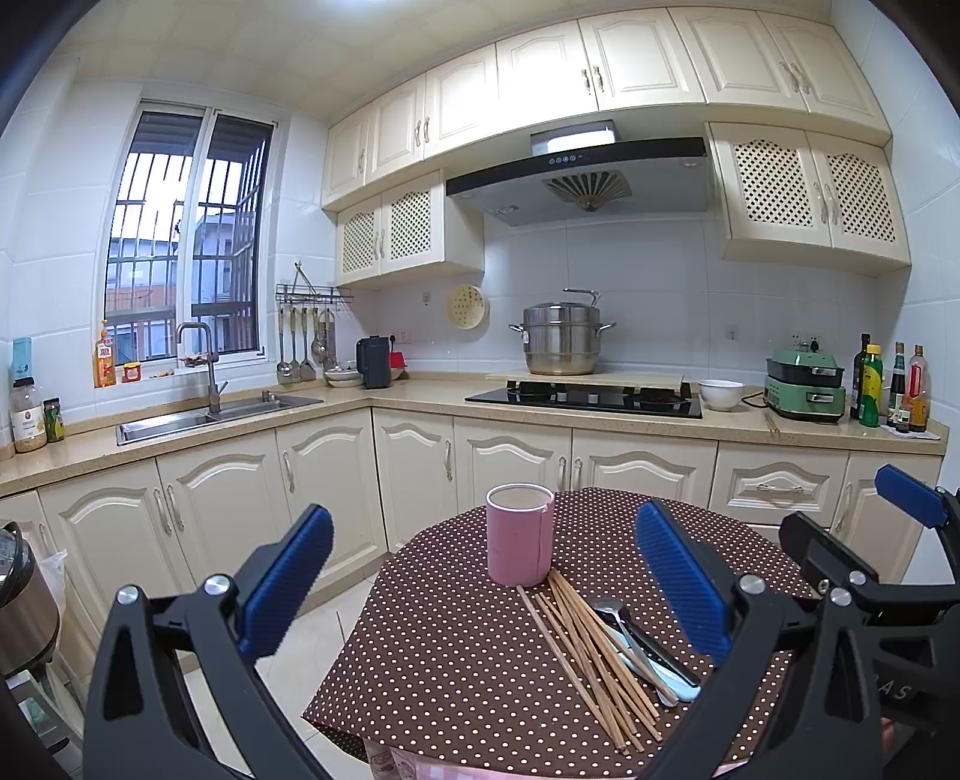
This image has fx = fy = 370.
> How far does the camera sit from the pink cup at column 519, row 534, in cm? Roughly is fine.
~40 cm
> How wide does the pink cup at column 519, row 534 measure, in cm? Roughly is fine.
~8 cm
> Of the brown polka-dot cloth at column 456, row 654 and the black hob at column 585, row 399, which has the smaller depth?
the brown polka-dot cloth
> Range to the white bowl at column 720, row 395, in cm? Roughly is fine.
~92 cm
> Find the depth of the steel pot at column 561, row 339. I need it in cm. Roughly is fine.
~120 cm
